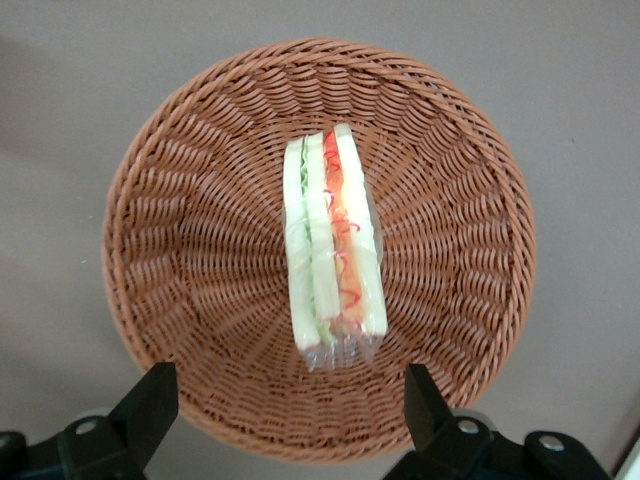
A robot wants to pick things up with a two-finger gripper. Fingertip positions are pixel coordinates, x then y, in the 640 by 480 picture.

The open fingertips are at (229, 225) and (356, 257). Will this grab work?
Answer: No

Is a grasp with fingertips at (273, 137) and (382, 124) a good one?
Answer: No

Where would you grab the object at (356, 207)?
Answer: [[272, 310], [406, 301]]

